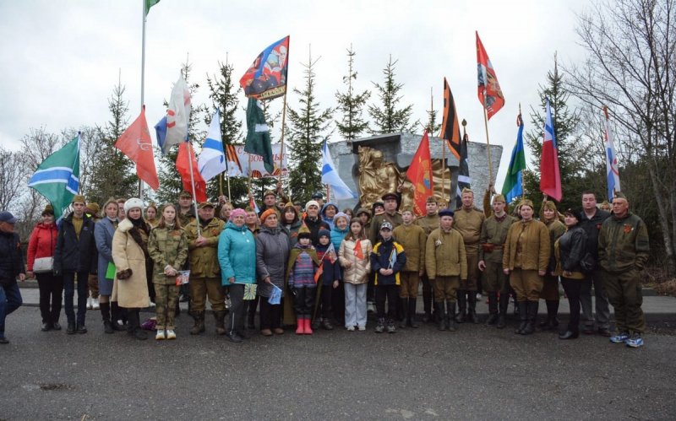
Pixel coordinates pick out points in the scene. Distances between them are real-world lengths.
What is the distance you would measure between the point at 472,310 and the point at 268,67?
18.4ft

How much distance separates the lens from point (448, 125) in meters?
9.22

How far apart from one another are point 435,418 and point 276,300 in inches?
121

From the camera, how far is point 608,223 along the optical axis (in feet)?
20.8

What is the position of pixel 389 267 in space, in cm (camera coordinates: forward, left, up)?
(682, -76, -83)

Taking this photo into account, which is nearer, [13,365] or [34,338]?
[13,365]

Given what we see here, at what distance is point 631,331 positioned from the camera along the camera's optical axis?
20.1 feet

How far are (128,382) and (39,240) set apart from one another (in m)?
3.34

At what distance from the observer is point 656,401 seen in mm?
4250

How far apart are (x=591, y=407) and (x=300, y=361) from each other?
9.56 ft

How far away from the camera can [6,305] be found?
6.18m

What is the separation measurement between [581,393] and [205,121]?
1683 centimetres

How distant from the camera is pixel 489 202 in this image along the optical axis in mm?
9938

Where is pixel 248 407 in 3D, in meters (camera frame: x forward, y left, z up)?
(3.98, 0.77, -1.68)

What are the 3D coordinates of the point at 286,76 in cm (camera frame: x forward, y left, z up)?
(876, 97, 252)

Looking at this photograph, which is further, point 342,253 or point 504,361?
point 342,253

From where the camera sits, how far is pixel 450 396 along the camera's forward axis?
14.1 feet

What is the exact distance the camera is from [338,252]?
7070 mm

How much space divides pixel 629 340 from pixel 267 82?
7041mm

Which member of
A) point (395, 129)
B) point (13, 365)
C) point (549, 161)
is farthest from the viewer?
point (395, 129)

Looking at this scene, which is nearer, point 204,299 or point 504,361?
point 504,361

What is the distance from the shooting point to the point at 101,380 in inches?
182

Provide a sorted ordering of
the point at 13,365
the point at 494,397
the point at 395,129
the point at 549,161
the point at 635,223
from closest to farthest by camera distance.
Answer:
the point at 494,397
the point at 13,365
the point at 635,223
the point at 549,161
the point at 395,129
